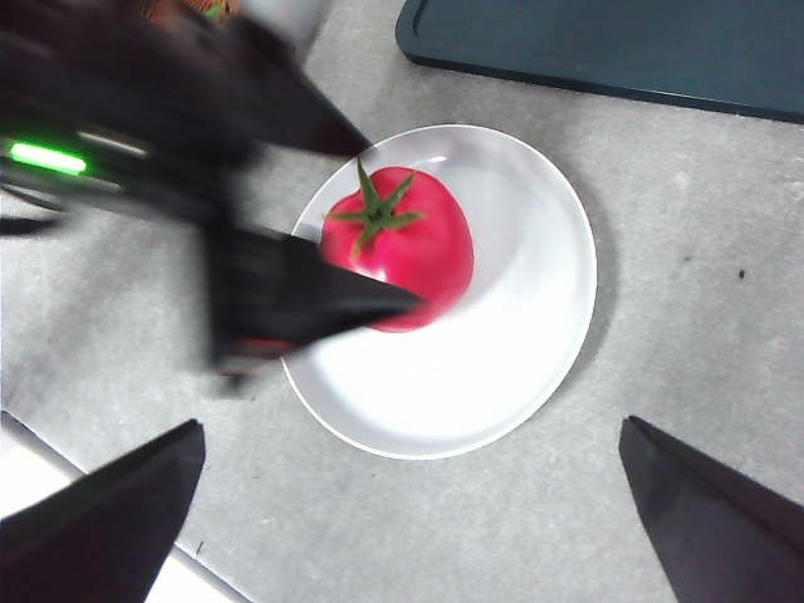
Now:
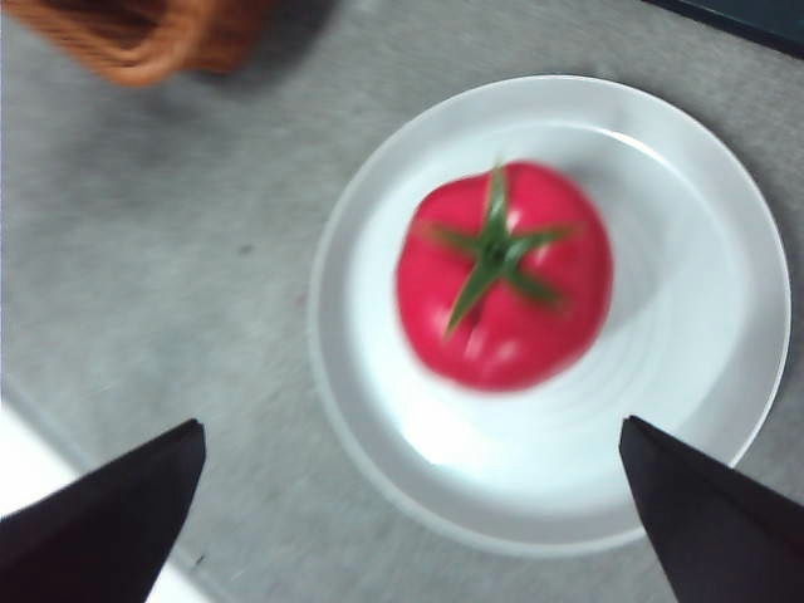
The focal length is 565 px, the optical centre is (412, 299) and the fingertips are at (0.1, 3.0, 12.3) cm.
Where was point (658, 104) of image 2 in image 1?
[486, 131]
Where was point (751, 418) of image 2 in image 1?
[582, 330]
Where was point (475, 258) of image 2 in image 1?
[364, 221]
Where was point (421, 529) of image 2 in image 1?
[372, 476]
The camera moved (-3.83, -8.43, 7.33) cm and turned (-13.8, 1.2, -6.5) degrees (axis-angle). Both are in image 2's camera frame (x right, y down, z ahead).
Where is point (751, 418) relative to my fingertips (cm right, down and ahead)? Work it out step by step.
Same point in image 1: (582, 330)
Lens distortion: small
Without the rotation = (582, 330) rotated by (13.8, -1.2, 6.5) degrees = (574, 212)
Disparity in y = 212 - 418 = -206 px
Pixels from centre = 212 - 299 = -87 px
Depth = (focal length × move down - pixels from centre × move ahead) / disparity = (565 × (-8.43) - (-87) × 7.33) / (-206) = (-4762.95 - (-637.71)) / (-206) = -4125.24 / (-206) = 20.0 cm
Right of the camera = (x - centre x) × depth / focal length = (751 - 412) × 20.0 / 565 = 12.0 cm
Down from the camera = (y - centre y) × depth / focal length = (418 - 299) × 20.0 / 565 = 4.2 cm
From the fingertips = (right, down, depth) - fingertips = (12.0, 4.2, 20.0) - (0.1, 3.0, 12.3) = (11.9, 1.2, 7.7) cm
Between the fingers? no
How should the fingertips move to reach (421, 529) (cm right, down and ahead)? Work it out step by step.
Same point in image 1: (372, 476)
Lens distortion: small
Without the rotation = (372, 476) rotated by (13.8, -1.2, 6.5) degrees = (351, 329)
Disparity in y = 329 - 529 = -200 px
Pixels from centre = 329 - 299 = 30 px
Depth = (focal length × move down - pixels from centre × move ahead) / disparity = (565 × (-8.43) - 30 × 7.33) / (-200) = (-4762.95 - 219.9) / (-200) = -4982.85 / (-200) = 24.9 cm
Right of the camera = (x - centre x) × depth / focal length = (421 - 412) × 24.9 / 565 = 0.4 cm
Down from the camera = (y - centre y) × depth / focal length = (529 - 299) × 24.9 / 565 = 10.1 cm
From the fingertips = (right, down, depth) - fingertips = (0.4, 10.1, 24.9) - (0.1, 3.0, 12.3) = (0.3, 7.1, 12.6) cm
Between the fingers? no
